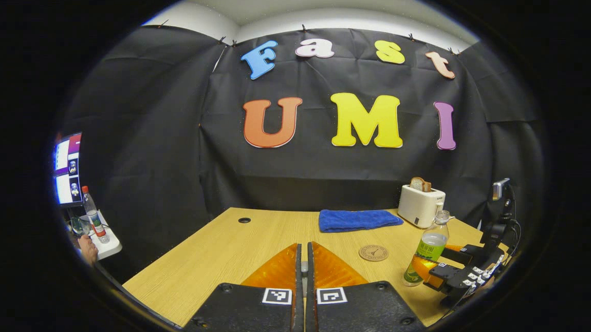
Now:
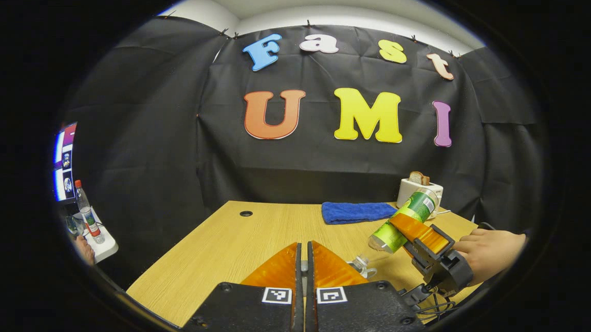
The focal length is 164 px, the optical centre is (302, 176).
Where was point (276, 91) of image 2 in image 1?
[273, 99]
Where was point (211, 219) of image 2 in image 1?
[211, 225]
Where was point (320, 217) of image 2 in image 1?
[317, 225]
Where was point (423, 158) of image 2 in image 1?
[425, 162]
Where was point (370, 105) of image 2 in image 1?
[368, 110]
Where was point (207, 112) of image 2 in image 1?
[209, 122]
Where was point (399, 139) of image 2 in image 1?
[399, 144]
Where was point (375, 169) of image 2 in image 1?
[374, 175]
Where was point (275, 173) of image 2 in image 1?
[274, 181]
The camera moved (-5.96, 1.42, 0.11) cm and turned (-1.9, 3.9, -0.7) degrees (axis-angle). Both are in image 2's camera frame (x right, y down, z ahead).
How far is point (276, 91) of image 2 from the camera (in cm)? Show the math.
Match in image 1: (273, 99)
Lens distortion: too large to triangulate
Estimated depth ≈ 73.3 cm
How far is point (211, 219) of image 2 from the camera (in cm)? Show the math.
Match in image 1: (211, 225)
Lens distortion: too large to triangulate
Estimated depth ≈ 53.0 cm
